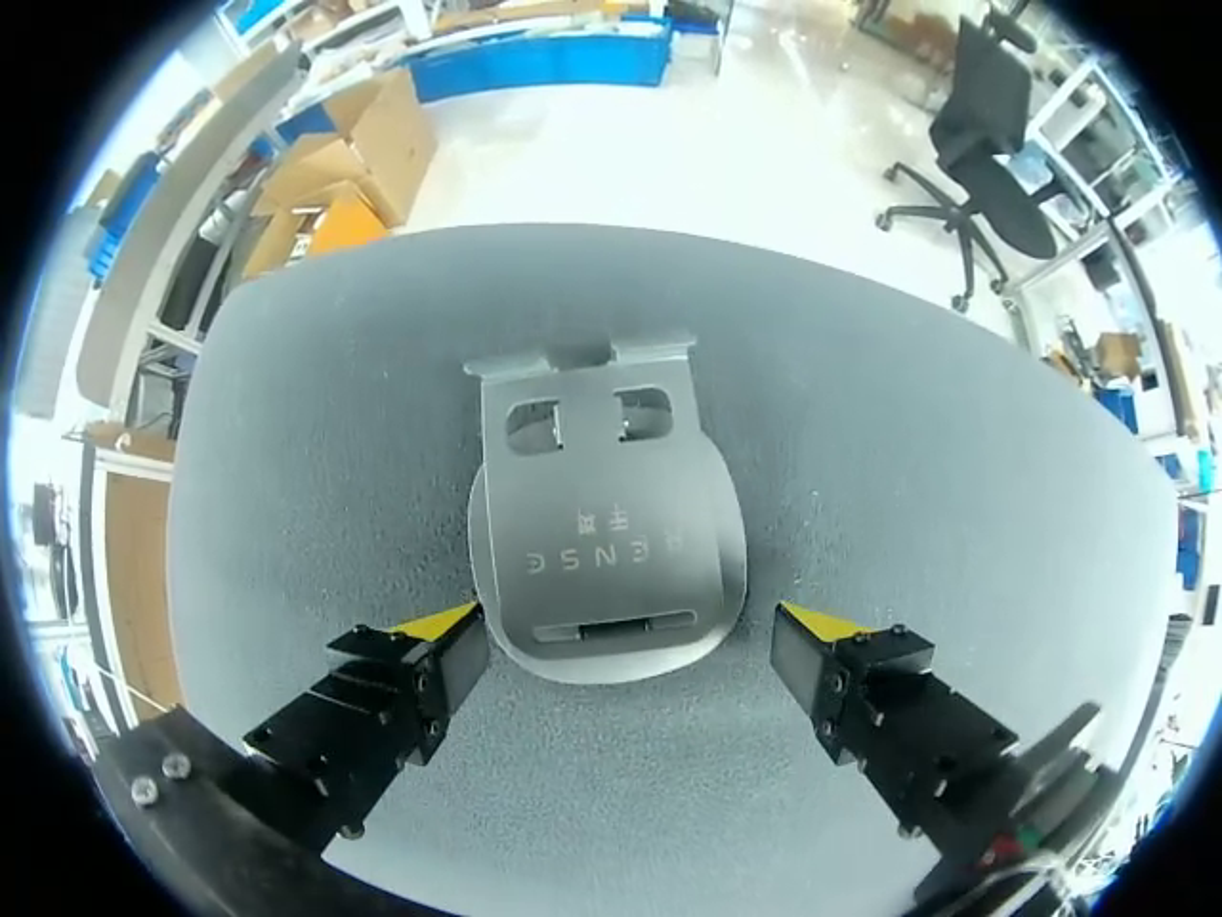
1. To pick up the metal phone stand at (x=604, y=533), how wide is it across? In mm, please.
Around 86mm across.
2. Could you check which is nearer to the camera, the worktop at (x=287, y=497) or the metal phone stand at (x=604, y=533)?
The metal phone stand is closer.
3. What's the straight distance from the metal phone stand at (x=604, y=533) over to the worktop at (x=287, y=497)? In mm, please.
About 139mm apart.
